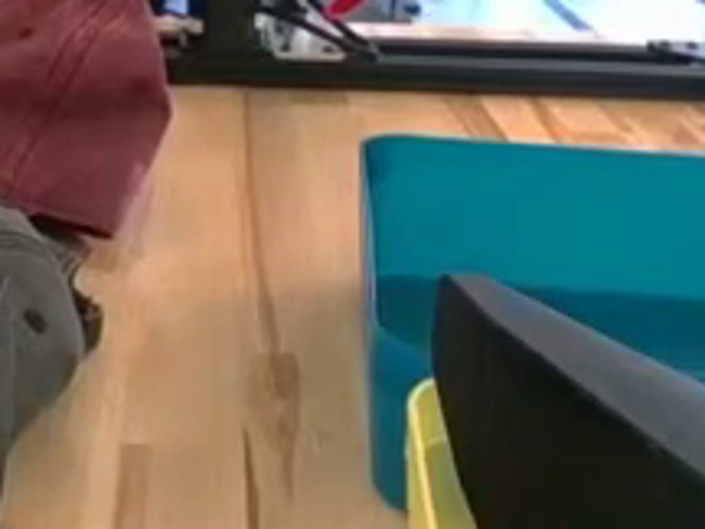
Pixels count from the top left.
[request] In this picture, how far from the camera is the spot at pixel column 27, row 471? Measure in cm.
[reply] It's roughly 36.0 cm from the lens.
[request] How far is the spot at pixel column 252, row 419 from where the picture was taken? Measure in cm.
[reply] Around 40.4 cm.
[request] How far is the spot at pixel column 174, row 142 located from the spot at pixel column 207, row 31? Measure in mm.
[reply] Estimated: 134 mm.
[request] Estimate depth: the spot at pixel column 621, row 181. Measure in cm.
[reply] It's 49.9 cm away.
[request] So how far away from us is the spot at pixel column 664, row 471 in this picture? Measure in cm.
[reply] It's 7.7 cm away.
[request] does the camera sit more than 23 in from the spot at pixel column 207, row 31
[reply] yes
